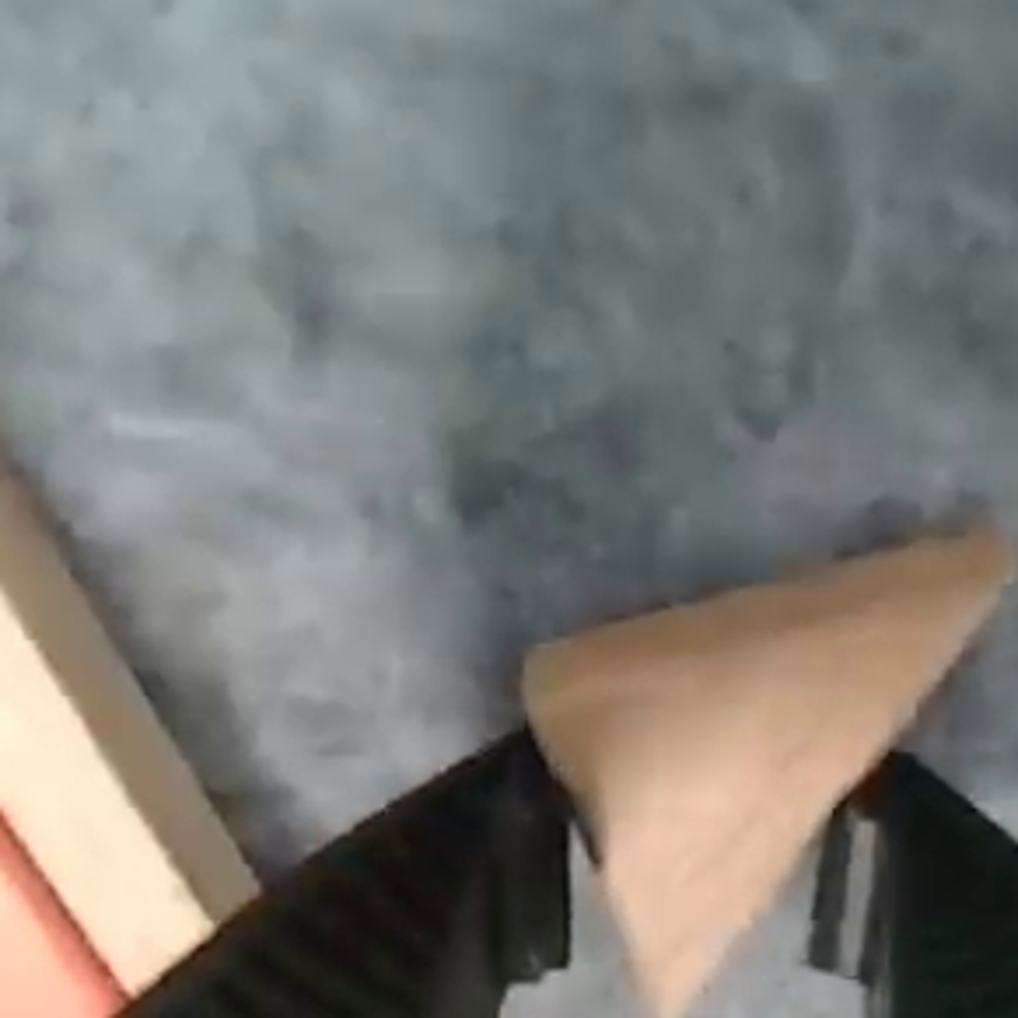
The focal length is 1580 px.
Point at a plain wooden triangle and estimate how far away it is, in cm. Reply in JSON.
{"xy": [753, 690], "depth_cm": 11.5}
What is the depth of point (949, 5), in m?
0.098
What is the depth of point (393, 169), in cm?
10.4
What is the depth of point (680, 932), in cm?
12.3
